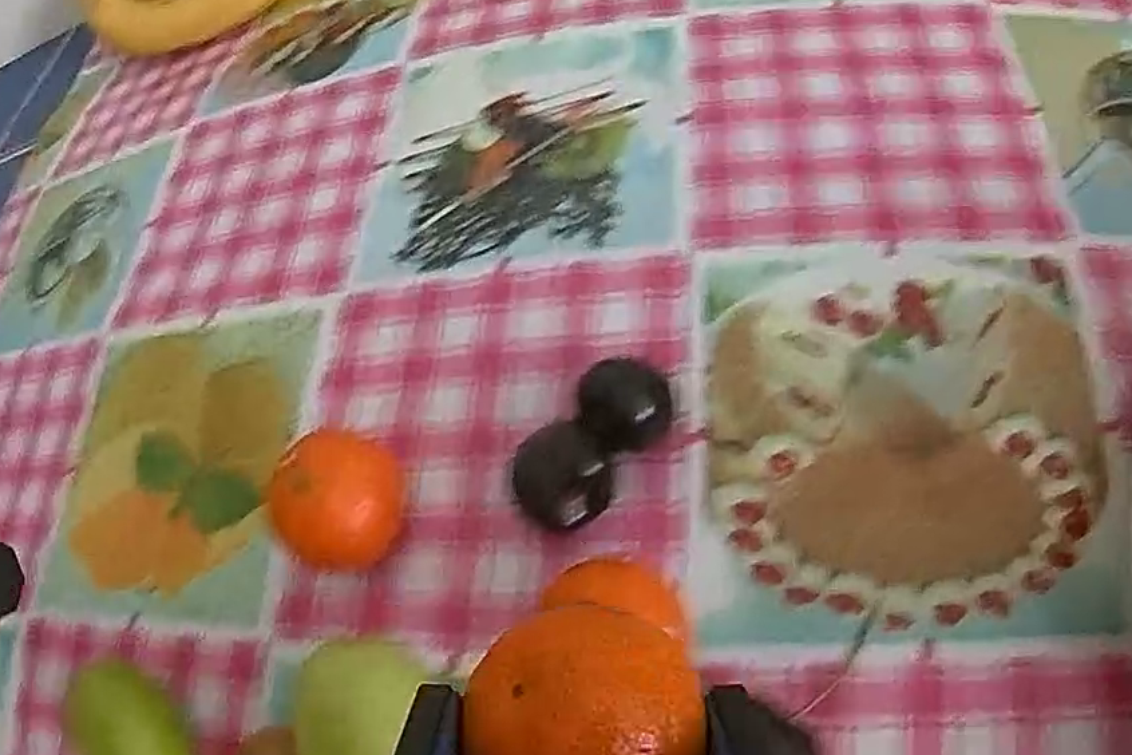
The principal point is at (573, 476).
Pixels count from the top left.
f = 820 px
Using the camera axes x forward, y left, z up, what are the x, y, z coordinates of the green pear in centimetres?
(17.9, 5.0, -4.9)

Taking the camera as the origin, where is the mandarin? Express it as x, y, z in centimetres along x forward, y left, z up.
(20.7, 6.1, 0.0)

